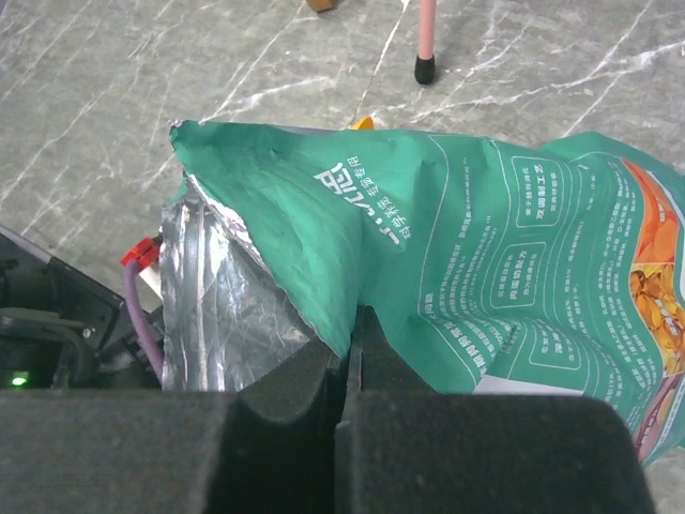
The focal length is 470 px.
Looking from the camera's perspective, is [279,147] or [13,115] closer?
[279,147]

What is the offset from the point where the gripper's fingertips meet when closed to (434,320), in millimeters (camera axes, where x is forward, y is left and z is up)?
(18, -29, -5)

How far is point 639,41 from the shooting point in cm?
40.0

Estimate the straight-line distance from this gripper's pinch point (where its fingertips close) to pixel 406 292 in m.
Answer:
0.02

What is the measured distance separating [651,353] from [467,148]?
131mm

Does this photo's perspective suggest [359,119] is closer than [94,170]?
Yes

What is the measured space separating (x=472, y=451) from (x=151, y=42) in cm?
63.0

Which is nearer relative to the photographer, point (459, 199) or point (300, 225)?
point (300, 225)

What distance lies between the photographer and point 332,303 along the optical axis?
0.369ft

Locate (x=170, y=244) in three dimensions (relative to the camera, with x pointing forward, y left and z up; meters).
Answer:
(0.169, 0.061, 0.004)

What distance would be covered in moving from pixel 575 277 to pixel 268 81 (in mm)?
411

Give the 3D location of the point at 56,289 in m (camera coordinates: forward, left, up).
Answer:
(0.544, 0.323, -0.037)

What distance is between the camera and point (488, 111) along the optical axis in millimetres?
436

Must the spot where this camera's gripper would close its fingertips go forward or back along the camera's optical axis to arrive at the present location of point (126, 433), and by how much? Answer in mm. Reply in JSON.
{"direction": "back", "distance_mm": 117}

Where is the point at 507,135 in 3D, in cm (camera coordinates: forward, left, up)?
(42.9, -15.7, 11.5)

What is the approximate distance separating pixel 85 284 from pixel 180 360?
17.62 inches

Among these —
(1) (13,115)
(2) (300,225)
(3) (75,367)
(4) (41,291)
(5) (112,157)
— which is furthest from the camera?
(1) (13,115)

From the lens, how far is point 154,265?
1.059 feet

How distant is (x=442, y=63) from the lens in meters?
0.45

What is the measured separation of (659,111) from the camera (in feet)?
1.28

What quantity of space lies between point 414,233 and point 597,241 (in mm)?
99

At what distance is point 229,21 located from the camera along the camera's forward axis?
525 millimetres

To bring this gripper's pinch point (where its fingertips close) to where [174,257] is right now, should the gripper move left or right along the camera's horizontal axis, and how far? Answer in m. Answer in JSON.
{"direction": "left", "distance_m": 0.063}

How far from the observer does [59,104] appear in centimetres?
58.7

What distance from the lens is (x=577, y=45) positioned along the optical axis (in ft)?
1.36

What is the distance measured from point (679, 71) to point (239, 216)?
446mm

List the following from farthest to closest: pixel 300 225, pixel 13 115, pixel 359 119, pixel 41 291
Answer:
1. pixel 13 115
2. pixel 41 291
3. pixel 359 119
4. pixel 300 225
